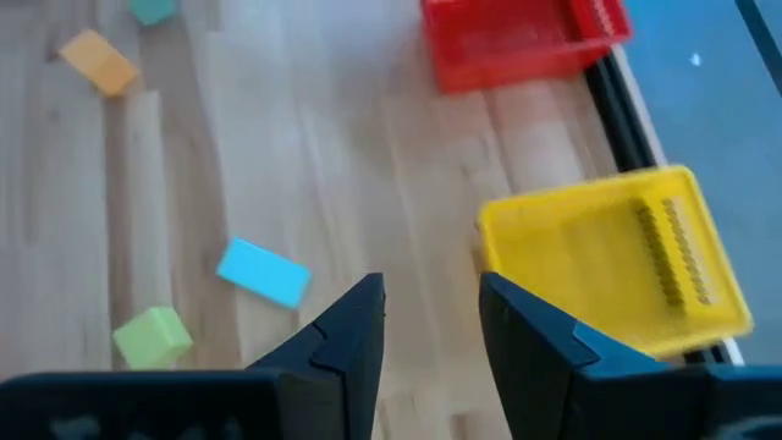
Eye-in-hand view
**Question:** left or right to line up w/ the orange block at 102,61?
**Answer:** left

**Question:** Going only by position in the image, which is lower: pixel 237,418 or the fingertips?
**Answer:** Pixel 237,418

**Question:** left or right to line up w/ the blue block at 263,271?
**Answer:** left

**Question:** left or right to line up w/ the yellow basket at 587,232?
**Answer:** right

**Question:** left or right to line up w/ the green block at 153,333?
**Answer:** left

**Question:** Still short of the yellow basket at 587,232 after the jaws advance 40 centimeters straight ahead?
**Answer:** No

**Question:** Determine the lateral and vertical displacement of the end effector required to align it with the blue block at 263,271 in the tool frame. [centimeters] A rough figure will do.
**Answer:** left by 11, down by 8

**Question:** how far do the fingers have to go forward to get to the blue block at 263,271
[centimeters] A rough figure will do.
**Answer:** 15

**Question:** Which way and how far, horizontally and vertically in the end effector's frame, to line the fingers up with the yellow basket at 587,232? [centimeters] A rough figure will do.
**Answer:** right by 14, down by 6

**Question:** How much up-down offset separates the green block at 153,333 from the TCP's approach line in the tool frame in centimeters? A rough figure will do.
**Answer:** down by 10

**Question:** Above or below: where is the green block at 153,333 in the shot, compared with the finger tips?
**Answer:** Below

